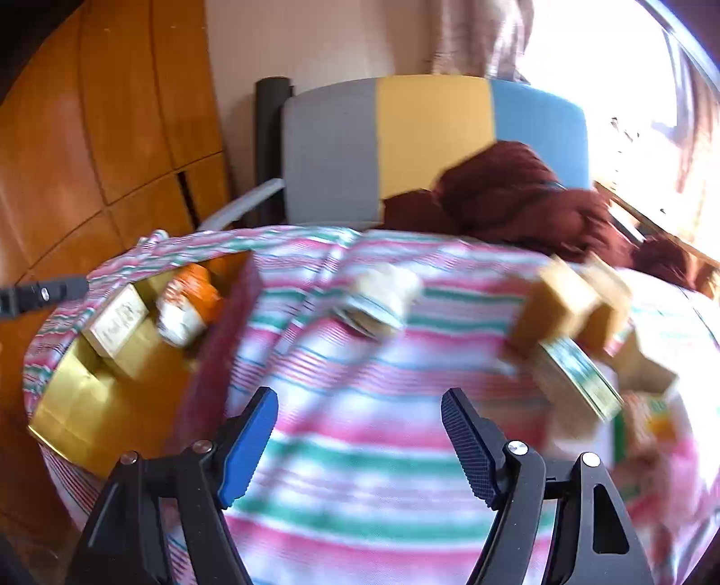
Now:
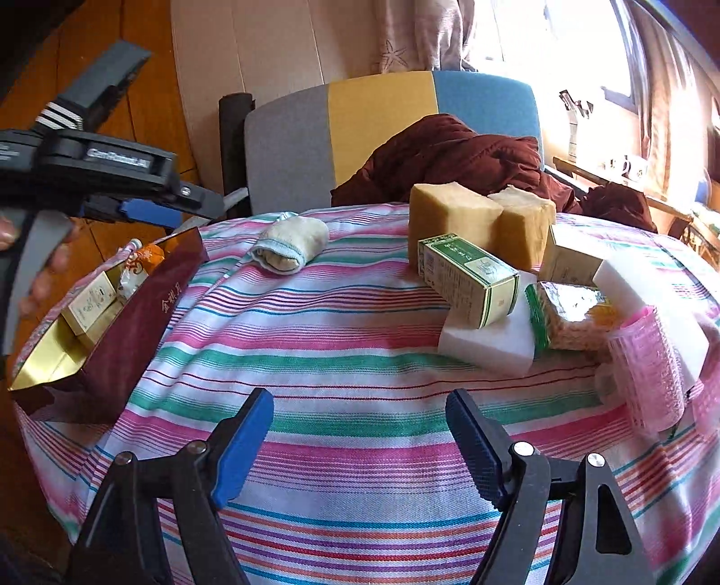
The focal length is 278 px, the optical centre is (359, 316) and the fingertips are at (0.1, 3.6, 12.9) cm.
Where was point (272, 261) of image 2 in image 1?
[363, 321]
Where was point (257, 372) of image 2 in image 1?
[374, 477]
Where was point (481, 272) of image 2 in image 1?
[595, 396]
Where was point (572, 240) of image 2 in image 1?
[651, 345]
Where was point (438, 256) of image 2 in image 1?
[561, 372]
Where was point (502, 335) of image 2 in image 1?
[593, 443]
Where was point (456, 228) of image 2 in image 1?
[568, 326]
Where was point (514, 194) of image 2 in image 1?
[604, 275]
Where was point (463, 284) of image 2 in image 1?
[577, 403]
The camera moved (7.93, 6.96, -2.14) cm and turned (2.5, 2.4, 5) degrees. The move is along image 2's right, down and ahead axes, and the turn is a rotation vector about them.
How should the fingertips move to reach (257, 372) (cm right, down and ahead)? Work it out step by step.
Match in image 1: (374, 477)
Lens distortion: too large to triangulate
Depth by eye ~ 17.2 cm
Right of the camera ~ -6.7 cm
Down from the camera ~ 3.7 cm
Offset = (right, down, depth) - fingertips = (-6.7, 3.7, 17.2) - (0.1, 3.6, 12.9) = (-6.8, 0.1, 4.3) cm
Between the fingers? no
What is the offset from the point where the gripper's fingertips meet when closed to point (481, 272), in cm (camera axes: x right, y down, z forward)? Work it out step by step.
Match in image 1: (595, 396)
Lens distortion: too large to triangulate
Depth by eye ~ 14.6 cm
Right of the camera ~ 7.0 cm
Down from the camera ~ -2.5 cm
Offset = (right, down, depth) - fingertips = (7.0, -2.5, 14.6) - (0.1, 3.6, 12.9) = (6.9, -6.1, 1.7) cm
Between the fingers? no
